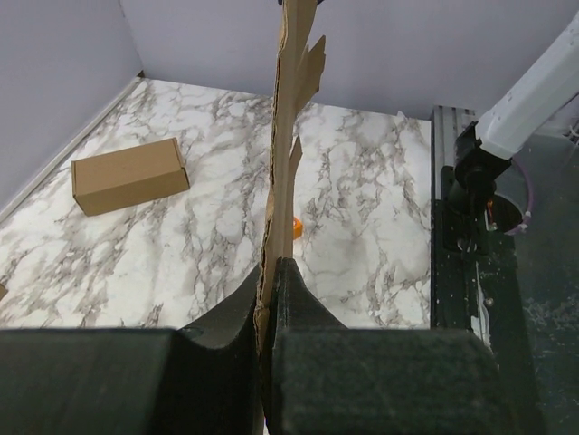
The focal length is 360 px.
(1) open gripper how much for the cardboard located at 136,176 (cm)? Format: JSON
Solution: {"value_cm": 10.3}
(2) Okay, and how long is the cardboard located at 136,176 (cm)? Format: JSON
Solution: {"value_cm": 18.2}
